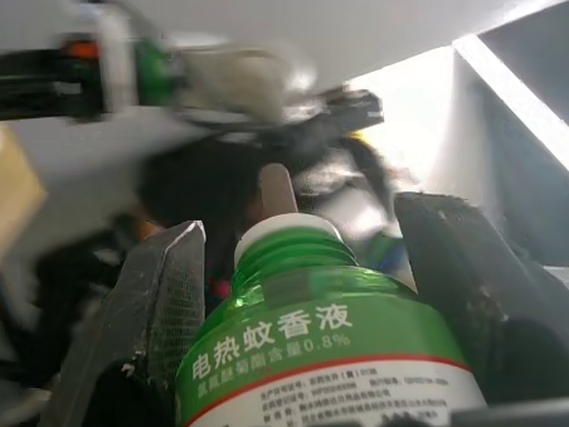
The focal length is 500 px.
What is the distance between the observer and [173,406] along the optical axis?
0.228 ft

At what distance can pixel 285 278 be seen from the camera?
74 mm

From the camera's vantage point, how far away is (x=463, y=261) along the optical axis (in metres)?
0.072

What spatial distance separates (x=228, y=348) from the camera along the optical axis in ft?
0.218

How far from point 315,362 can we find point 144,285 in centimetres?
2.8

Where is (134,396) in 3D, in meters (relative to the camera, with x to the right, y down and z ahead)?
(-0.020, 0.024, 0.064)

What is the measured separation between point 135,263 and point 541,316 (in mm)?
58

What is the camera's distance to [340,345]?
0.062 meters

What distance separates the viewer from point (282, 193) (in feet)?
0.384

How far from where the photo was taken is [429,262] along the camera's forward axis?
83 millimetres

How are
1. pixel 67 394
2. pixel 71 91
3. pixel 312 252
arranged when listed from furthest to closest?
pixel 71 91, pixel 312 252, pixel 67 394

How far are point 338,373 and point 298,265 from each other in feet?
0.091

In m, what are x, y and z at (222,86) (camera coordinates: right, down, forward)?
(-0.049, -0.098, 0.381)

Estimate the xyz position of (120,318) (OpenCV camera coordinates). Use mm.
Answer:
(-23, 14, 68)

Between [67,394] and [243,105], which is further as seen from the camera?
[243,105]

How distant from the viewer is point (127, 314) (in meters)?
0.068

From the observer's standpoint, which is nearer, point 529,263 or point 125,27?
point 529,263

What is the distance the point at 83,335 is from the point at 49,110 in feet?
1.127

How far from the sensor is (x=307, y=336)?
63 mm

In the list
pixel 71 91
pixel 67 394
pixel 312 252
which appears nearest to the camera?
pixel 67 394

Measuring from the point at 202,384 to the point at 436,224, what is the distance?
43 millimetres

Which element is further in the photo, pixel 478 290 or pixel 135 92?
pixel 135 92
